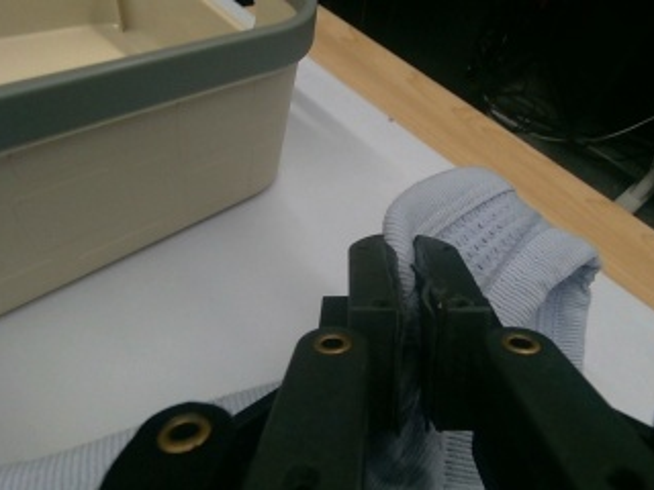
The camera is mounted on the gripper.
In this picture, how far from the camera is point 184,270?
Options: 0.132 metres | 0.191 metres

0.191 metres

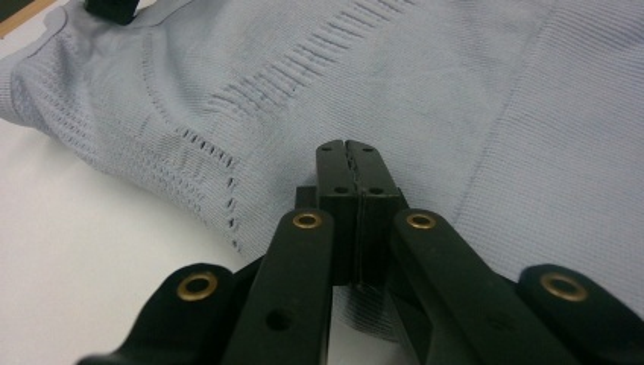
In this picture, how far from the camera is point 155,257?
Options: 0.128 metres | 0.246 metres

0.128 metres

